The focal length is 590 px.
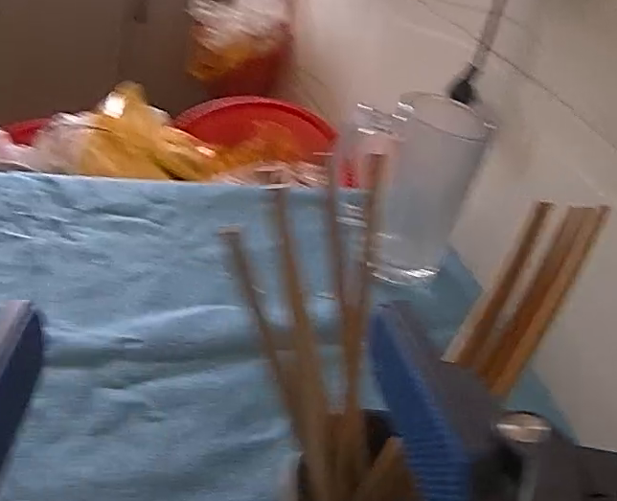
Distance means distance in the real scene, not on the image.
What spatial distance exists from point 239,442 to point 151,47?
47.28 inches

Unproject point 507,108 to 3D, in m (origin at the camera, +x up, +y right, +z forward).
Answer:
(0.155, 0.235, 0.644)

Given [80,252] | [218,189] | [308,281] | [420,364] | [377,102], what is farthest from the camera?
[377,102]

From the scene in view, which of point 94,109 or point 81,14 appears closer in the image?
point 81,14

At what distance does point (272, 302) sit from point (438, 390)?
1.165 feet

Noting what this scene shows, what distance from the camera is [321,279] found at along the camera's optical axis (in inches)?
19.26

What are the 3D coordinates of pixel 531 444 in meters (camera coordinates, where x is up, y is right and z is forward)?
(-0.031, 0.036, 0.085)

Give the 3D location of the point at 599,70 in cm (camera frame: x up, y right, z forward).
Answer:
(16.3, 29.5, 51.4)

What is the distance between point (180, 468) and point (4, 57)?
4.103ft

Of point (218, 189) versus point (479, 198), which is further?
point (479, 198)

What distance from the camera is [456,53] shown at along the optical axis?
721mm

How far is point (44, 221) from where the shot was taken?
447 millimetres

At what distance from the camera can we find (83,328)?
38.0cm

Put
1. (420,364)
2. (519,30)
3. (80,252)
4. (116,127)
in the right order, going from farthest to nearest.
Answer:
(116,127) → (519,30) → (80,252) → (420,364)

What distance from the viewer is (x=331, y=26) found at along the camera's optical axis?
3.431ft

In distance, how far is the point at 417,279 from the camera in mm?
515

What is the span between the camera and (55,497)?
28.1 cm

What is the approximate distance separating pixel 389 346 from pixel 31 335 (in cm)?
7.1

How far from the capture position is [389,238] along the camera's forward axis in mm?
499

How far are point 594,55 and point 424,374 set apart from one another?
1.742 feet

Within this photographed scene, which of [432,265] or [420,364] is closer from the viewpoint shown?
[420,364]

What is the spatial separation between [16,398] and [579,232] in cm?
22.0

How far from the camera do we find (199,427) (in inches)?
13.72
